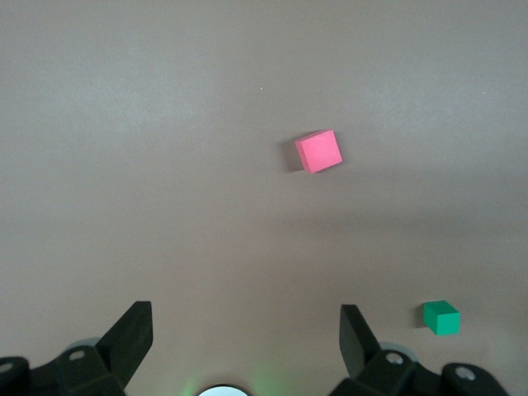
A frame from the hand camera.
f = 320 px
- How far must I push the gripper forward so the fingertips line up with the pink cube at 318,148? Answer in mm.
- approximately 403mm
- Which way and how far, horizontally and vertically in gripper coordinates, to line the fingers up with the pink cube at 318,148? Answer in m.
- right by 0.099m, then up by 0.119m
